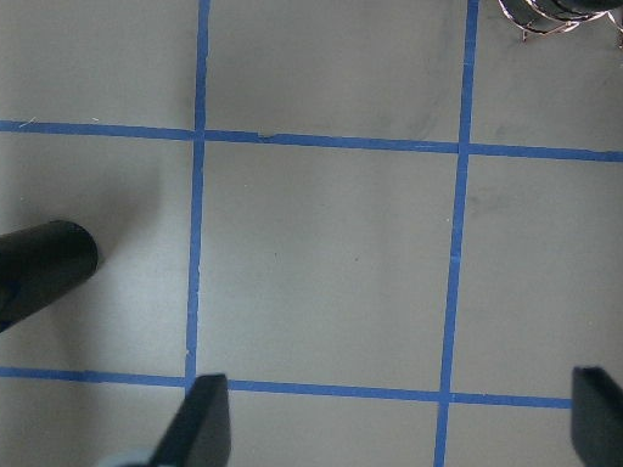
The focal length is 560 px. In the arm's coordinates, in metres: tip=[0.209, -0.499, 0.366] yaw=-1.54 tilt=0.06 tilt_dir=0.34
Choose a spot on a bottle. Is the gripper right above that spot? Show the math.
Bottle: at (20, 271)
Spot straight below the gripper: (376, 224)
Error right in the image ≈ -0.263 m
Error up in the image ≈ -0.016 m
Image right, in the arm's axes = (cos(yaw), sin(yaw)) = (cos(-1.54), sin(-1.54)) = (0.031, -1.000)
Image up, in the arm's axes = (-sin(yaw), cos(yaw)) = (1.000, 0.031)
Move = error right × image right + error up × image up = -0.263 × (0.031, -1.000) + (-0.016) × (1.000, 0.031) = (-0.024, 0.263) m
Goal = tip + move = (0.209, -0.499) + (-0.024, 0.263) = (0.185, -0.236) m
Distance to move = √((-0.024)² + 0.263²) = 0.264 m
Lined up (within 0.02 m)? 0.264 ≥ 0.02, so no
